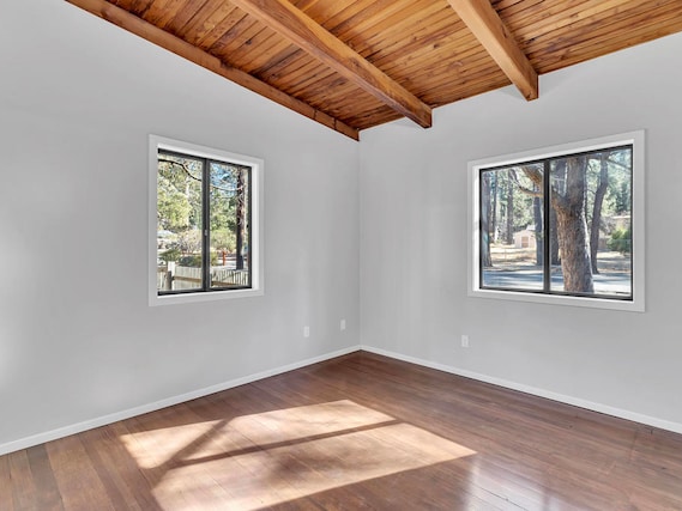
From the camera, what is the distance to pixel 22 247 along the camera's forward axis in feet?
8.53

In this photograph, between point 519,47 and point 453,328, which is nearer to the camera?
point 519,47

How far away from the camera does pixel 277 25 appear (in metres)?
2.70

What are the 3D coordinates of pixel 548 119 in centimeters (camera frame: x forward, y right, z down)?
(330, 186, -122)

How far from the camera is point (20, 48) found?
260cm

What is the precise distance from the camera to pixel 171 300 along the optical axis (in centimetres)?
331

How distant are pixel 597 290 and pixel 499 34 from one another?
7.30ft

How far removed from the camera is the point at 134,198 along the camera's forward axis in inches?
121

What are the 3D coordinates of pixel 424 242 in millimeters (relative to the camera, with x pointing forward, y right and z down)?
(4256, 966, -152)

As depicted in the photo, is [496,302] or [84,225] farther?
[496,302]

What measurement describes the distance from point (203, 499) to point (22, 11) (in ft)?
11.1

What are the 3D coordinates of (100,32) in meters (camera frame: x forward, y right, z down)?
(2.92, -1.87, -1.73)

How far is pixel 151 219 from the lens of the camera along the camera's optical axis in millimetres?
3156

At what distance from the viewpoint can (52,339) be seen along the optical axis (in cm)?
270

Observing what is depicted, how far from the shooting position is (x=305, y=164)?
4.34 meters

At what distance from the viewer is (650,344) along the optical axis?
2801 millimetres

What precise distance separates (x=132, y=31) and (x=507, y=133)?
3.42m

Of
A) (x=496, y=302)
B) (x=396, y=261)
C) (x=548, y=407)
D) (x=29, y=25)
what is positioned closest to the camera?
(x=29, y=25)

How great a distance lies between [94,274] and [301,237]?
207 centimetres

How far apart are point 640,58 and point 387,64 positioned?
199cm

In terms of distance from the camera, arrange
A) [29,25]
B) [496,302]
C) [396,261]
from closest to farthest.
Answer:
1. [29,25]
2. [496,302]
3. [396,261]

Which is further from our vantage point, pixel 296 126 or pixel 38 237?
pixel 296 126

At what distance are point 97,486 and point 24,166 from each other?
7.00 ft
